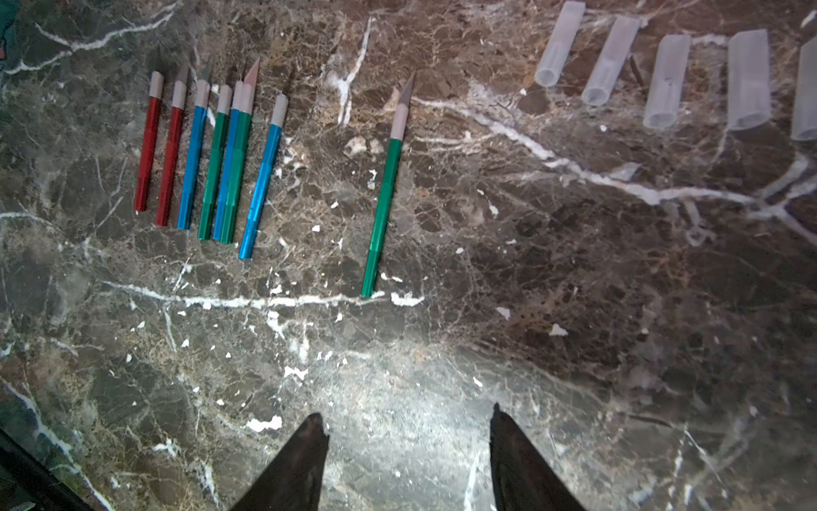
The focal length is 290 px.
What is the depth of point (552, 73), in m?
0.153
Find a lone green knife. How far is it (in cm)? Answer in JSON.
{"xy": [385, 194], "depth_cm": 18.3}
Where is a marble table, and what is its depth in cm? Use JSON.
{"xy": [574, 310], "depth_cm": 15.1}
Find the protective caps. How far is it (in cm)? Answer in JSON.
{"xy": [667, 80], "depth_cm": 13.7}
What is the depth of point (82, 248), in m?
0.279
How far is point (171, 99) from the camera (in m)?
0.253
